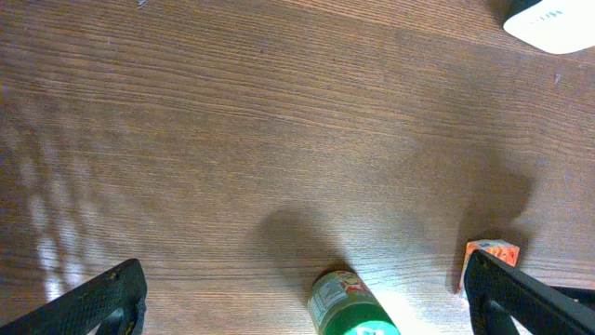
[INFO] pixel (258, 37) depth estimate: 27.0 centimetres
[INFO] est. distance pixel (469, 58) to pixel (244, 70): 23.4 centimetres
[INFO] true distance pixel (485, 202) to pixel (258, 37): 31.0 centimetres
